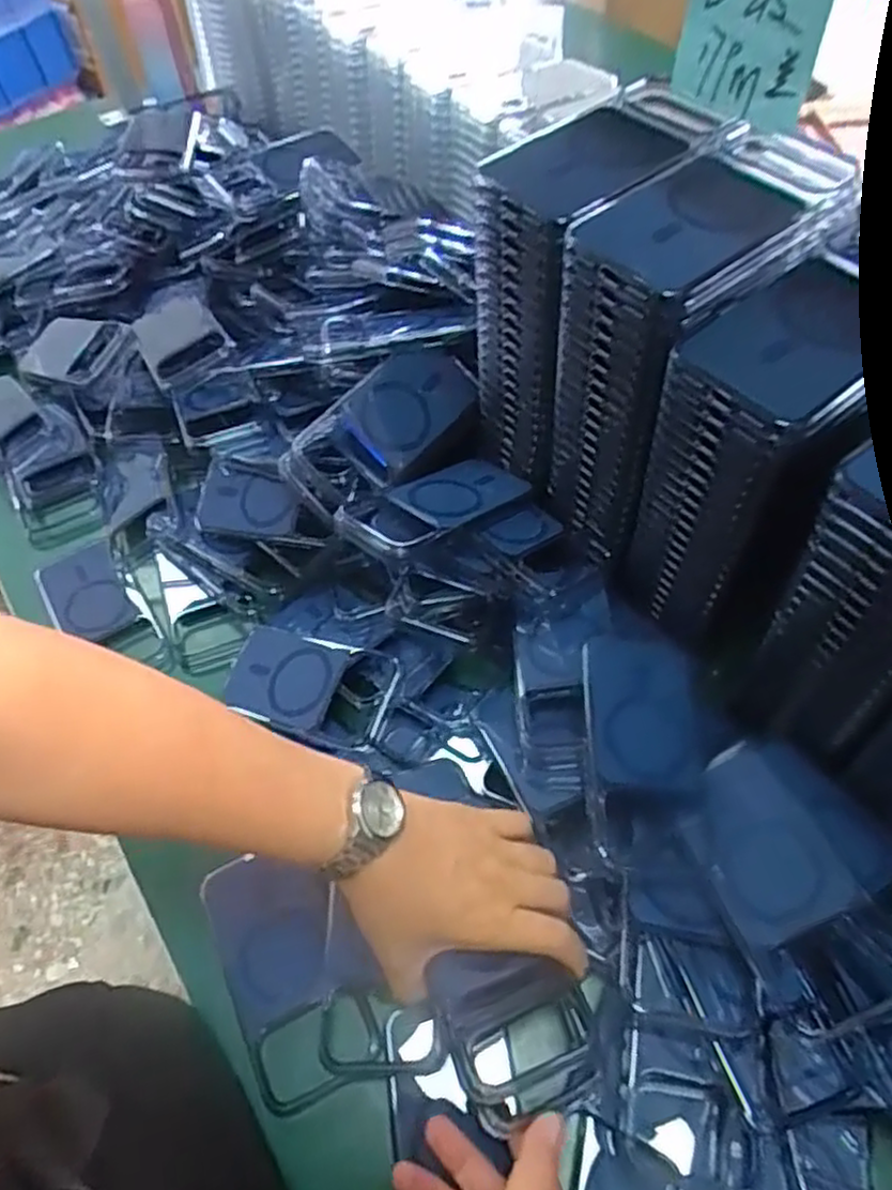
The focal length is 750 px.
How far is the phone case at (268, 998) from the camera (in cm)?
48.1
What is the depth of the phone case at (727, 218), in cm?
40.5
